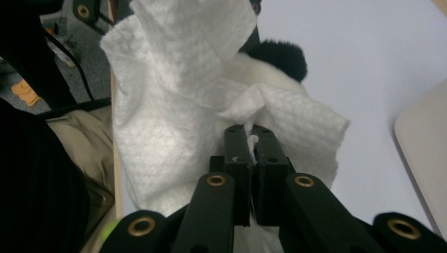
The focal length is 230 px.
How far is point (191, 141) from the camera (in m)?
0.100
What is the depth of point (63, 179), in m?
0.313
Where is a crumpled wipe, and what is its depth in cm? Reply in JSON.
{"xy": [174, 121], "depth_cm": 10.1}
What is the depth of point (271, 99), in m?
0.111
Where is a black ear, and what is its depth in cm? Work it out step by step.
Location: (279, 58)
Opposite edges: (260, 43), (306, 68)
Apparent size = sqrt((306 - 260)**2 + (68 - 43)**2) = 52 px
Actual size ~ 7.4 cm
Distance from the camera = focal length * actual size / apparent size = 230 * 7.4 / 52 = 32.7 cm
